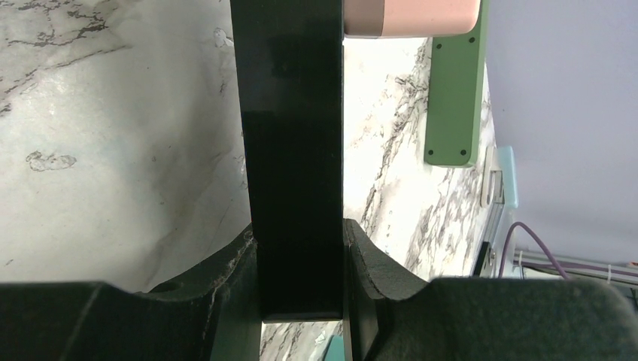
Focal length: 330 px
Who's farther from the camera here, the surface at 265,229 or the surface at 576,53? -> The surface at 576,53, by depth.
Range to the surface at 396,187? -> It's roughly 0.293 m from the lens.
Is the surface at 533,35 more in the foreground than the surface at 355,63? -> no
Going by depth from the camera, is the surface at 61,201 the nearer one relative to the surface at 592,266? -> yes
